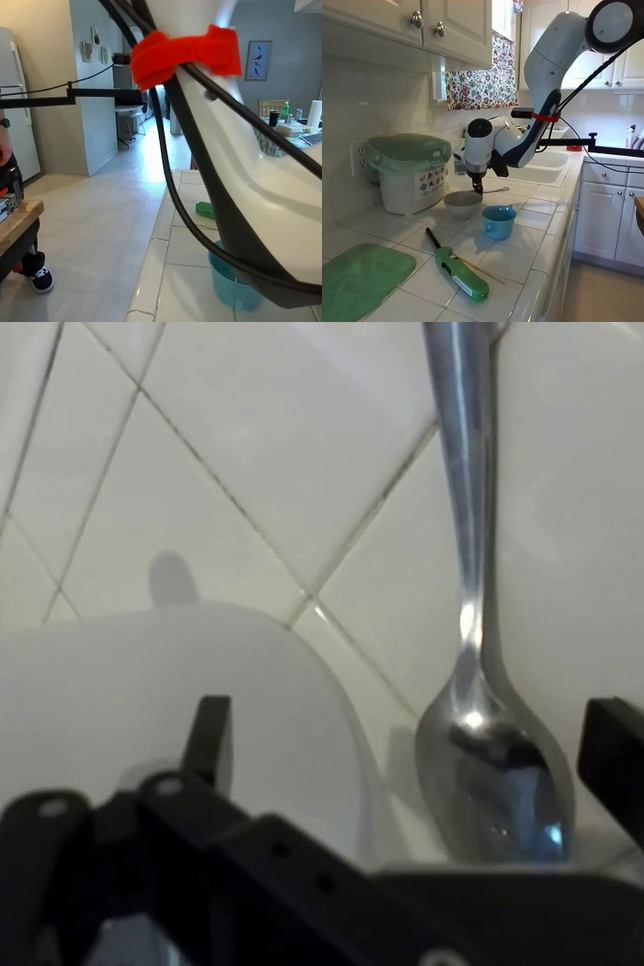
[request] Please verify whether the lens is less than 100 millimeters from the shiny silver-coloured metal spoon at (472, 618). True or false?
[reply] False.
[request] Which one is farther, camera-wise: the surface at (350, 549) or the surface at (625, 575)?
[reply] The surface at (350, 549).
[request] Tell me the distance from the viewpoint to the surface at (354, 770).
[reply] 203 millimeters.
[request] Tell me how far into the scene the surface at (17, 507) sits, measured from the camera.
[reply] 320 millimeters.
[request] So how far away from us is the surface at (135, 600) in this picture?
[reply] 274 millimeters.
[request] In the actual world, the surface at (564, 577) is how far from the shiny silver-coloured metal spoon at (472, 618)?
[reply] 26 millimeters.
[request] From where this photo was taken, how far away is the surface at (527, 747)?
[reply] 173 millimeters.
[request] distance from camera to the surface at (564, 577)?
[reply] 162 millimeters.
